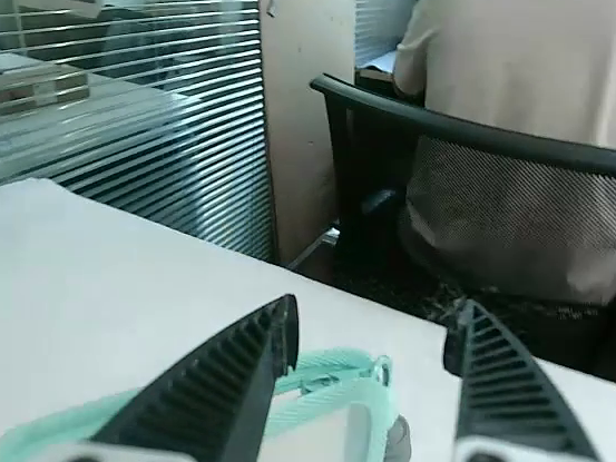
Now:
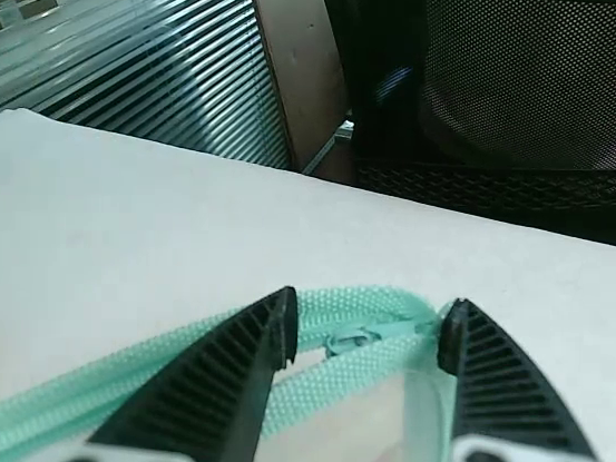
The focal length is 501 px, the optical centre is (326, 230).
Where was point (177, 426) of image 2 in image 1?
on the gripper
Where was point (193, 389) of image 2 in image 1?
on the gripper
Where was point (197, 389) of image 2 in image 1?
on the gripper
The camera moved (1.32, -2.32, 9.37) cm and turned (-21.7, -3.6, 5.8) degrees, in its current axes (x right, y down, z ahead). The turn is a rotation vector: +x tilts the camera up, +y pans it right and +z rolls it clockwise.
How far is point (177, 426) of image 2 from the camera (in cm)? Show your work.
In image 1: it moves with the camera, so can't triangulate
Depth ≈ 8.8 cm
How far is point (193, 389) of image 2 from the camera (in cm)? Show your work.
In image 1: it moves with the camera, so can't triangulate
Depth ≈ 9.7 cm
